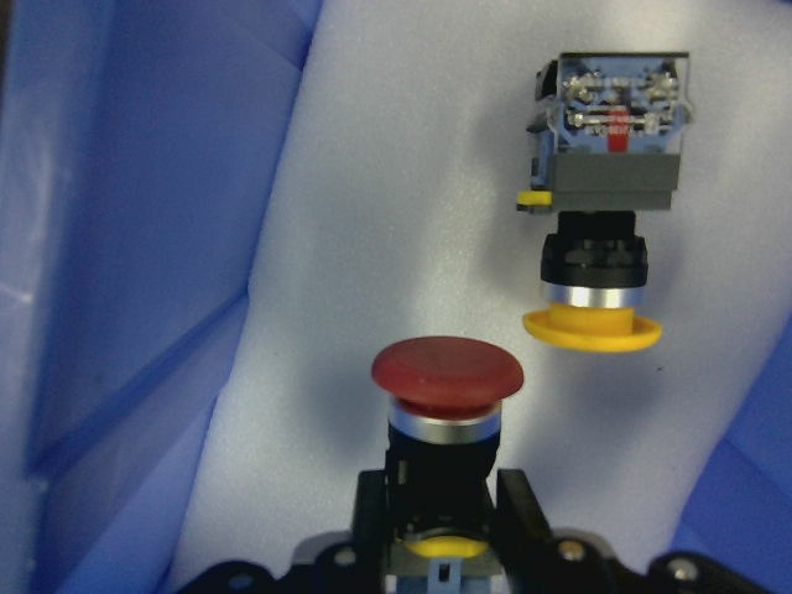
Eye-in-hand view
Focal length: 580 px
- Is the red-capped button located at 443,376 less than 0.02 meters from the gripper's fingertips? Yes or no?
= no
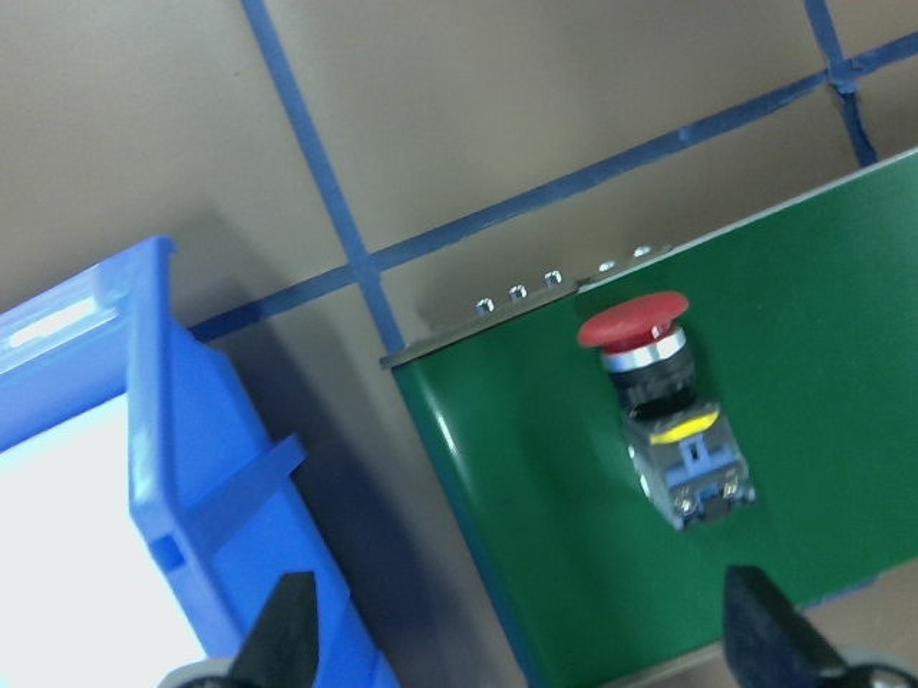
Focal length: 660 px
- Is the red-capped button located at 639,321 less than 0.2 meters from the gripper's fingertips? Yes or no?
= yes
